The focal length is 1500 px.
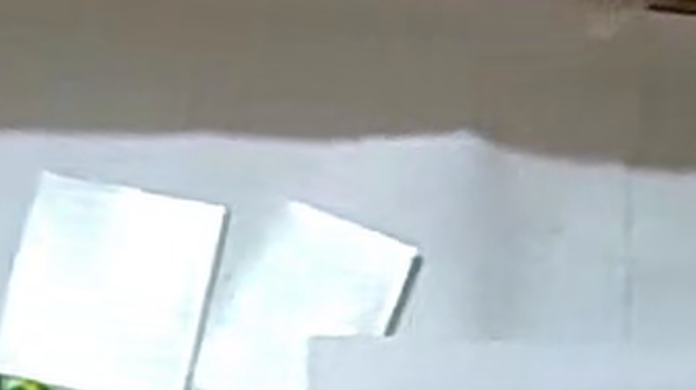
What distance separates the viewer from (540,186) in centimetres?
26.1

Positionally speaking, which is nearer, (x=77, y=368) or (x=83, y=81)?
(x=77, y=368)

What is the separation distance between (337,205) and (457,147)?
0.024 m

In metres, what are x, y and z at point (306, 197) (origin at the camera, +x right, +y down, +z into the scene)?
(-0.007, 0.000, 0.257)

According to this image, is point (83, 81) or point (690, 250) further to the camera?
point (83, 81)

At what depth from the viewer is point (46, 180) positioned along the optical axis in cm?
26.0

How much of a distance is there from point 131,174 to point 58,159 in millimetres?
13

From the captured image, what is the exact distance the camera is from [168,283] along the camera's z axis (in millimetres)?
258

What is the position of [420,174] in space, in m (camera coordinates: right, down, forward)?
(0.012, -0.004, 0.258)

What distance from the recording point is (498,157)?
26.2cm

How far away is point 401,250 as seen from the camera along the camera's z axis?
0.255m

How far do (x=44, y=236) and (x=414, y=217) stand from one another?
6.4 cm

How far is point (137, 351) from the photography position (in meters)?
0.257

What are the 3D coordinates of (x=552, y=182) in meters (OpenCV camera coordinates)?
(0.036, -0.002, 0.262)

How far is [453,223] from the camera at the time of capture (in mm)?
257

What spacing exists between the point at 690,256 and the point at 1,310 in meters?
0.119

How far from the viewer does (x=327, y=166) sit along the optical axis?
0.849 ft

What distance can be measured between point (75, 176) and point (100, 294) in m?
0.021

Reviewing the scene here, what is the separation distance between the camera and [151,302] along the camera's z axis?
0.258 m
